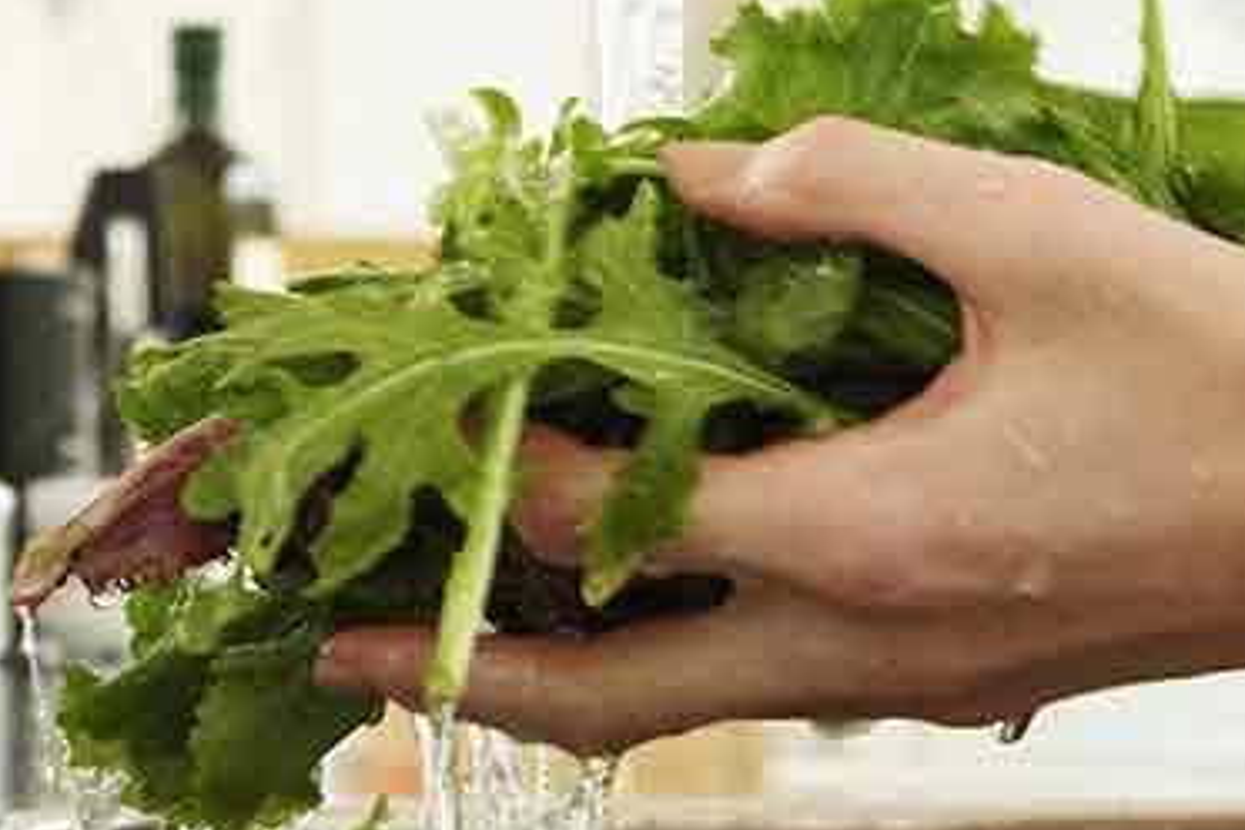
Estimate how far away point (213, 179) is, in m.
2.764
